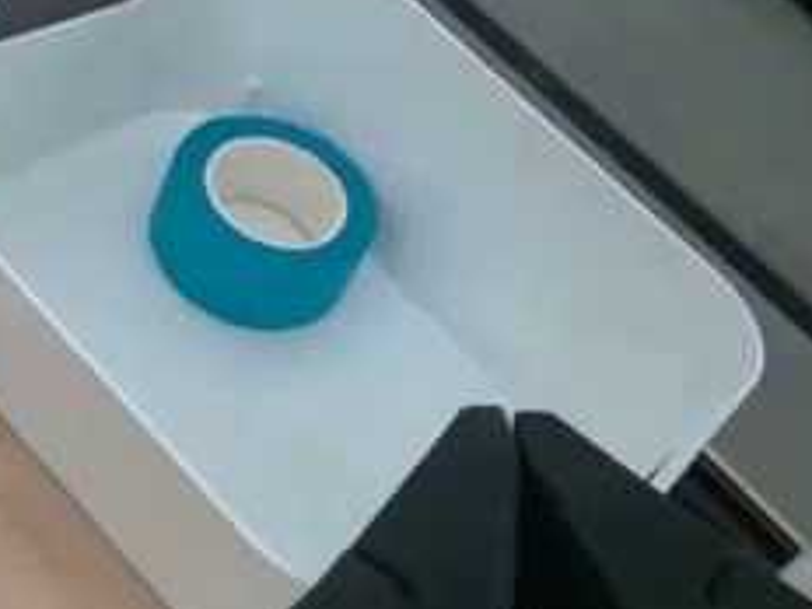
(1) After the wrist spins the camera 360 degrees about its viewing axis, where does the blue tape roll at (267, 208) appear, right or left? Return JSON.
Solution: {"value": "left"}
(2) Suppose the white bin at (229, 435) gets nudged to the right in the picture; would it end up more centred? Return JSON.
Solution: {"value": "yes"}
